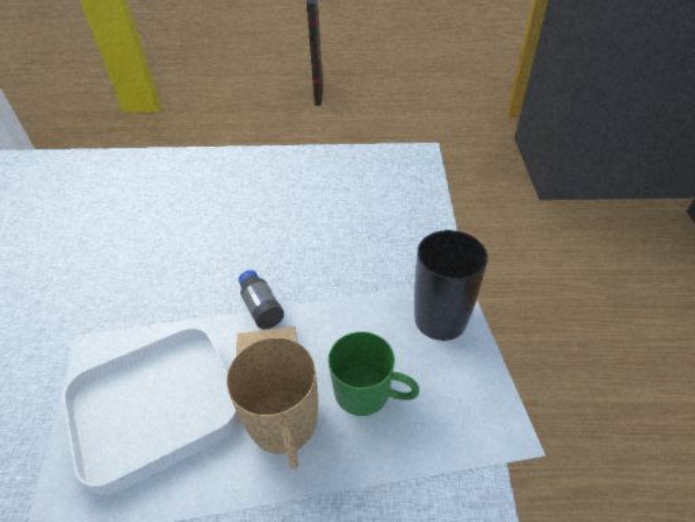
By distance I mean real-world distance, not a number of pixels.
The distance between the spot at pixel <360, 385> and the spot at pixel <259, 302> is 7.0 inches.
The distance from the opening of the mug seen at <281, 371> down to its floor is 4.2 inches.
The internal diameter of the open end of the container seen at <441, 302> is 3.2 inches.
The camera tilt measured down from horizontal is 46°.
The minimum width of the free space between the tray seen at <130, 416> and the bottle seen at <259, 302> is 2.4 inches.
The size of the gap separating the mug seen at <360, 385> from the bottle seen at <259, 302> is 4.6 inches.
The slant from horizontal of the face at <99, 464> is 0°.
